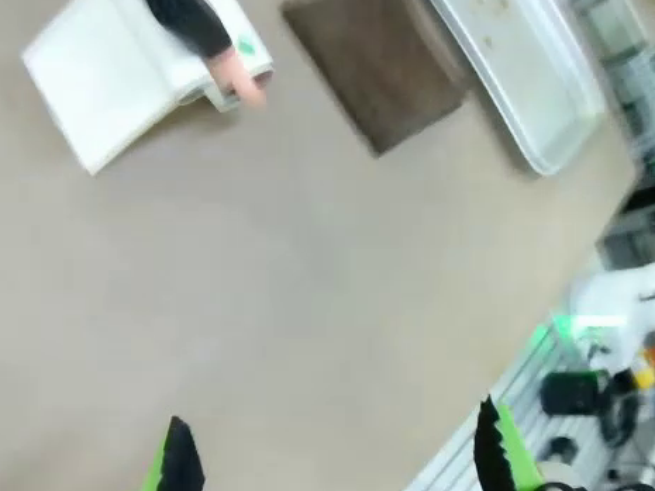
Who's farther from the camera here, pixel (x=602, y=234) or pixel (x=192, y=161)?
Pixel (x=602, y=234).
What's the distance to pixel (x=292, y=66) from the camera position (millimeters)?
431 mm.
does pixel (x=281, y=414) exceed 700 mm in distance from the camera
Nope.
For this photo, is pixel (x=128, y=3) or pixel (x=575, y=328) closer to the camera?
Pixel (x=128, y=3).
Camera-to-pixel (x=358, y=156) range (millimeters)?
451 mm.
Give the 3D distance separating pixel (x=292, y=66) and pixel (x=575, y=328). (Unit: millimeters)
690 mm.
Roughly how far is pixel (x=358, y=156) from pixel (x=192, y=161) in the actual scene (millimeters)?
155 mm.
